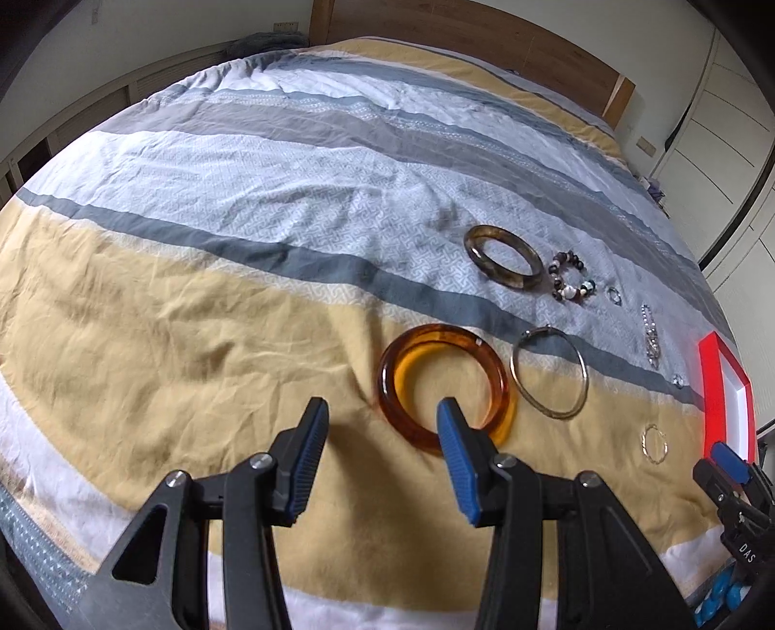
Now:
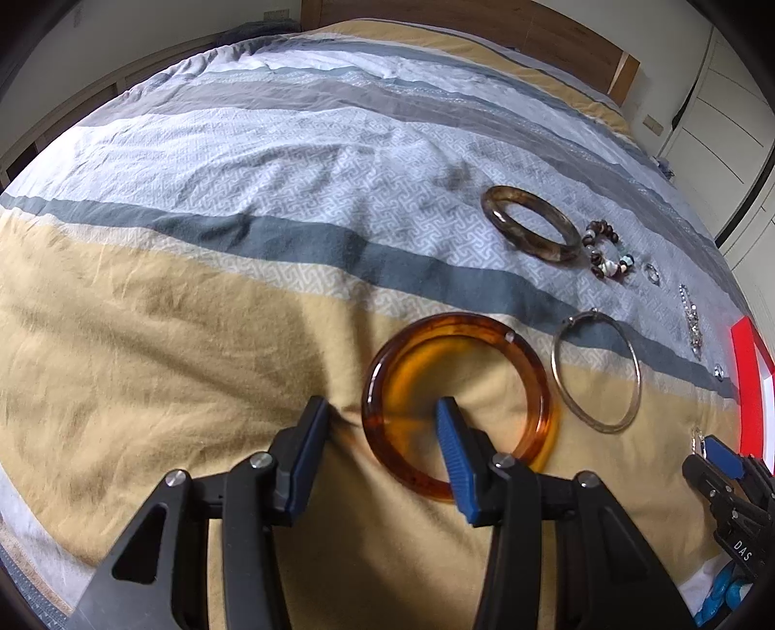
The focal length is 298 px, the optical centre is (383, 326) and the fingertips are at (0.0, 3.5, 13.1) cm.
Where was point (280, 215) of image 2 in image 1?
[313, 248]
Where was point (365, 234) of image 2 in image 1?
[377, 262]
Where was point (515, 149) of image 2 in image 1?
[497, 189]
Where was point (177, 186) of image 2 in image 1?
[220, 212]
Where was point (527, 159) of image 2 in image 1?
[507, 198]
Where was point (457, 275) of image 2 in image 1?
[441, 297]
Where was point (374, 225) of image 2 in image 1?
[383, 256]
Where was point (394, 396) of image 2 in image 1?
[395, 382]
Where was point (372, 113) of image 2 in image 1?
[379, 154]
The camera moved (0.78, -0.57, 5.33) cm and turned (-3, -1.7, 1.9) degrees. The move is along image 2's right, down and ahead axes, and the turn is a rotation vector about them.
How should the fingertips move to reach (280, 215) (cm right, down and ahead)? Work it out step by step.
Match in image 1: (313, 248)
Lens distortion: too large to triangulate
Depth by eye: about 14.2 cm
Right of the camera: about -5.4 cm
Down from the camera: about -5.8 cm
From the fingertips = (right, down, depth) - fingertips = (-5.4, -5.8, 14.2) - (0.0, 3.5, 13.1) = (-5.4, -9.3, 1.1) cm
Is that point where the fingertips would close? no
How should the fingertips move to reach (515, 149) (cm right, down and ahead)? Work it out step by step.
Match in image 1: (497, 189)
Lens distortion: too large to triangulate
Depth by eye: about 22.7 cm
Right of the camera: about 12.5 cm
Down from the camera: about -16.8 cm
From the fingertips = (right, down, depth) - fingertips = (12.5, -16.8, 22.7) - (0.0, 3.5, 13.1) = (12.5, -20.3, 9.6) cm
Is that point where the fingertips would close? no
